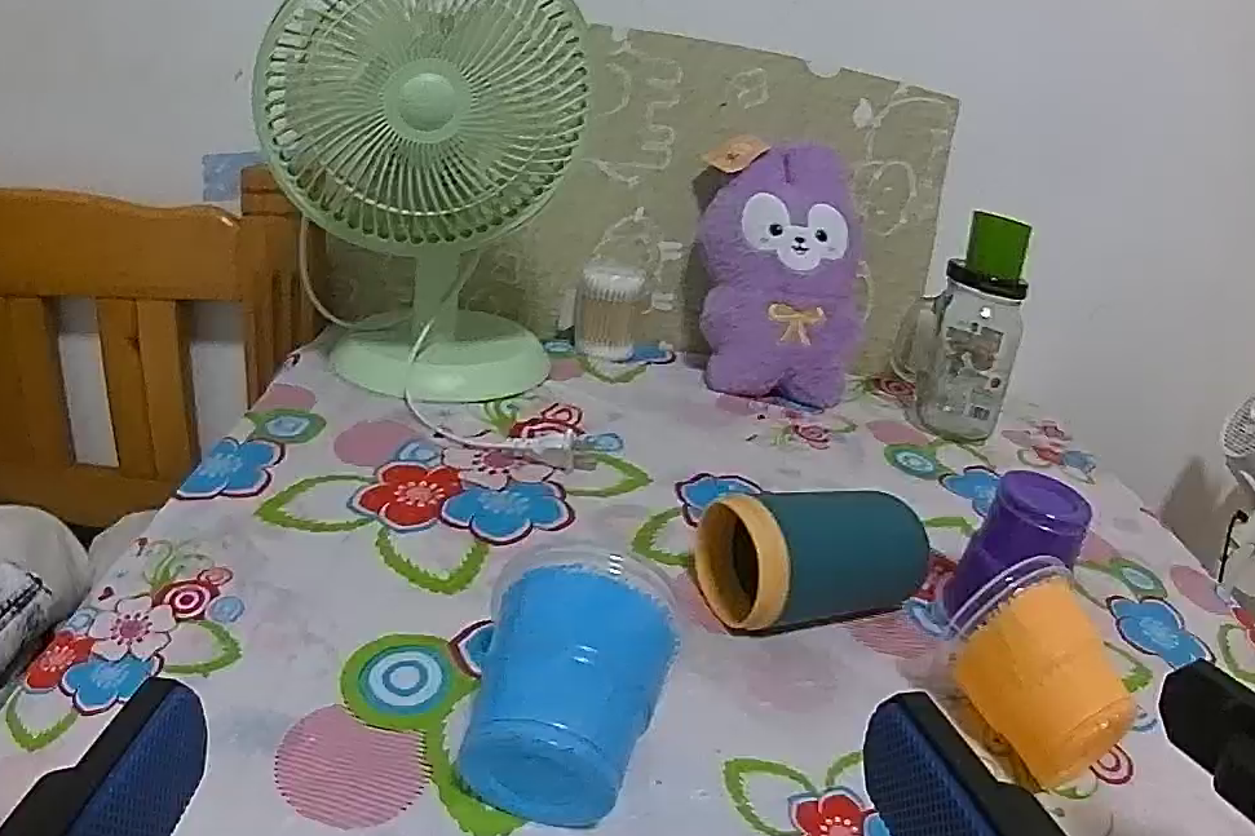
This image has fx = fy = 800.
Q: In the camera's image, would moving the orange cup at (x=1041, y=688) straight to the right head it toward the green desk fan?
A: No.
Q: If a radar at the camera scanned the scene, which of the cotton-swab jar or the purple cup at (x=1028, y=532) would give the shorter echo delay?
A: The purple cup.
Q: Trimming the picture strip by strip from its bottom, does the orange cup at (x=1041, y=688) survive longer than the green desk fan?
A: No.
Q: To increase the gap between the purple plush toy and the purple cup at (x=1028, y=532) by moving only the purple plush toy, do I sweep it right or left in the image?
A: Left.
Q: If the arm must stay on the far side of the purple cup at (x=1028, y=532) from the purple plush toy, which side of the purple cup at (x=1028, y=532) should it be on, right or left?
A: Right.
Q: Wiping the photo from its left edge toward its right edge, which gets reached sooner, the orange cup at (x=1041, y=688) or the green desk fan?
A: The green desk fan.
